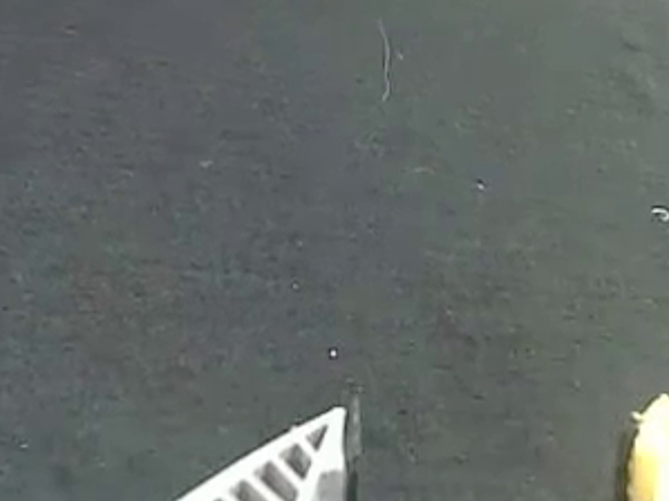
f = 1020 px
point (x=146, y=461) z distance from camera: 231 mm
point (x=645, y=385) observed depth: 274 mm
point (x=48, y=19) or point (x=325, y=441) in front: Point (x=325, y=441)
deeper object, point (x=571, y=27) vs point (x=233, y=258): Point (x=571, y=27)
point (x=587, y=361) observed depth: 274 mm
point (x=571, y=27) / point (x=48, y=19) distance: 184 mm
